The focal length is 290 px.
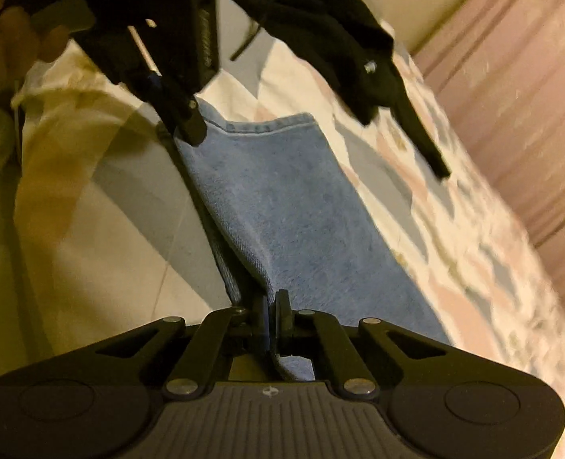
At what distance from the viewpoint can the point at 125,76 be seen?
15.7 cm

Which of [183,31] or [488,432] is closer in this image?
[488,432]

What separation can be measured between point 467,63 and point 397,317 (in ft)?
6.39

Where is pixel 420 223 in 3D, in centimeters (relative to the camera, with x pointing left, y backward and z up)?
(-18.3, -37.0, 0.8)

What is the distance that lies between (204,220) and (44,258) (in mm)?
97

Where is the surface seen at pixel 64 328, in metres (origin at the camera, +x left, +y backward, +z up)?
(0.097, -0.103, -0.045)

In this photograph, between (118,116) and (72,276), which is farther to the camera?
(118,116)

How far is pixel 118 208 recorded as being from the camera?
152 mm

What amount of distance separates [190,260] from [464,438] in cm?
15.0

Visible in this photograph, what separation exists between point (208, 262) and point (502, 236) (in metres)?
0.91

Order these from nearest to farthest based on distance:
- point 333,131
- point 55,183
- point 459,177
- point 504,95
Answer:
1. point 55,183
2. point 333,131
3. point 459,177
4. point 504,95

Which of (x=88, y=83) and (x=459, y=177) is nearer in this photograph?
(x=88, y=83)

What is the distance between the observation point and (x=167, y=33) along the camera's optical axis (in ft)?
0.37

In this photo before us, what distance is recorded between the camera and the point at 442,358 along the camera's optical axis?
63 mm

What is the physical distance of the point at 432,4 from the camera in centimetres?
128.0

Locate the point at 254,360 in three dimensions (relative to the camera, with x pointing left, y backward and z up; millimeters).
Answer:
(13, -137, -64)

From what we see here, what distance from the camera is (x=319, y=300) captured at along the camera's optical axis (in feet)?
0.62

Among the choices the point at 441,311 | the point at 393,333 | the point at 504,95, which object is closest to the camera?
the point at 393,333

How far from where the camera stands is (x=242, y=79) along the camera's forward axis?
1.016 ft

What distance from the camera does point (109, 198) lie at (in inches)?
5.98

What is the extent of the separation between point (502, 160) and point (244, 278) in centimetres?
191.0

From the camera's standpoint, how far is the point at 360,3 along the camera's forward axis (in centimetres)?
40.6

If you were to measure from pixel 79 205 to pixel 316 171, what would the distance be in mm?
195
